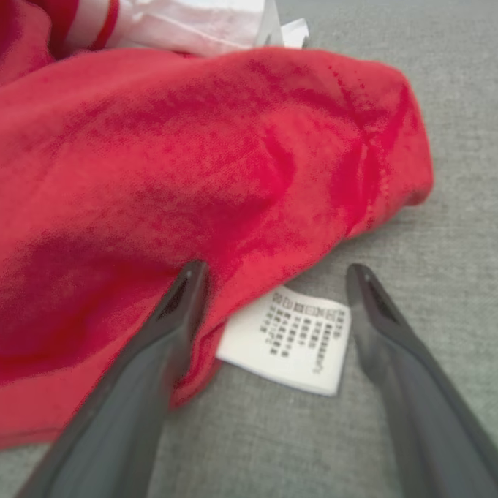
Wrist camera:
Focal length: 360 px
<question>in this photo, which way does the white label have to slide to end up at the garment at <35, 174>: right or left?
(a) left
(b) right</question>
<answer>a</answer>
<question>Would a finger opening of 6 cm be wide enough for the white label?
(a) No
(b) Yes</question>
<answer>b</answer>
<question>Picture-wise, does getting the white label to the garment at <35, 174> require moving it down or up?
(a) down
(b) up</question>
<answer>b</answer>
